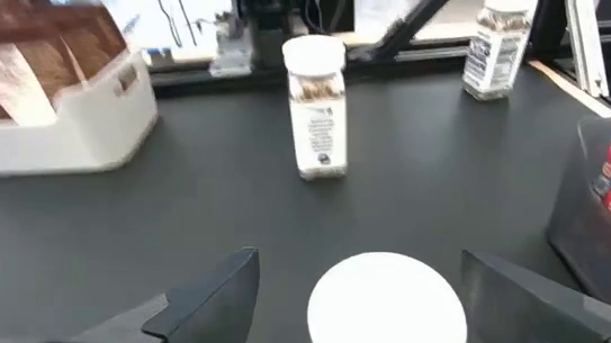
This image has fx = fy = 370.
**Someone says the white-lidded jar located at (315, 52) is farther from the camera than the round white lid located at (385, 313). Are they right?**
yes

**Does `assert z(the round white lid) >= z(the white-lidded jar)` pass, with z the distance along the camera's optical axis?**
no

**If a scanner read this picture from top to bottom, which of the round white lid or the white-lidded jar would get scanned first?**
the white-lidded jar

**Viewing this photo on a small screen that starts at the top and scrolls down, which of the round white lid or the white-lidded jar comes into view last?**
the round white lid

